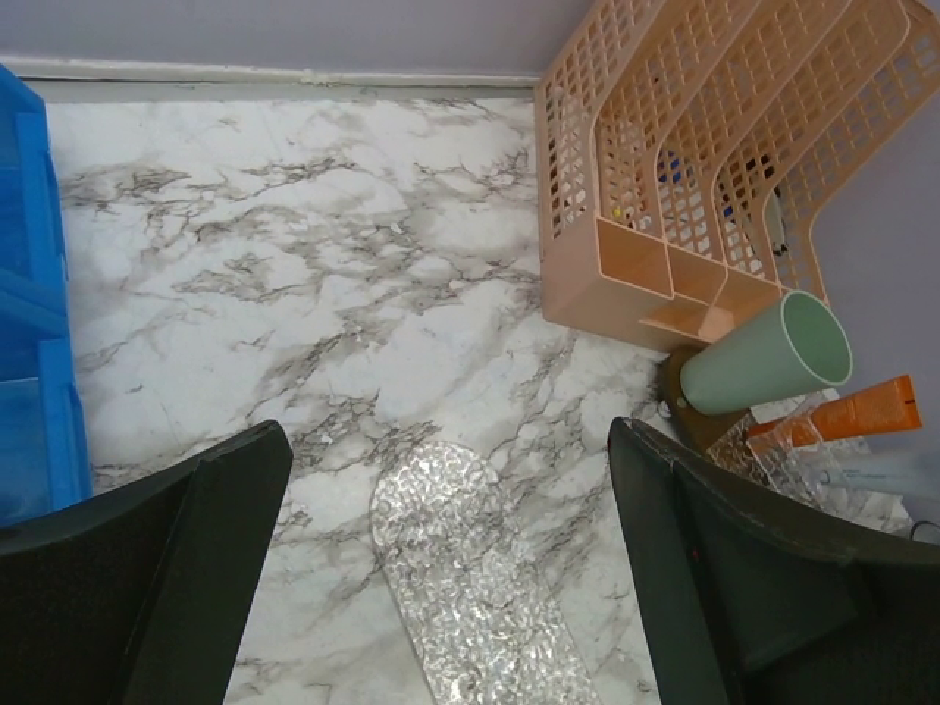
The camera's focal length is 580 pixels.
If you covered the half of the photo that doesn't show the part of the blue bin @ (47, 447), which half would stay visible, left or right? Left
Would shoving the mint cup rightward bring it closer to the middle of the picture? No
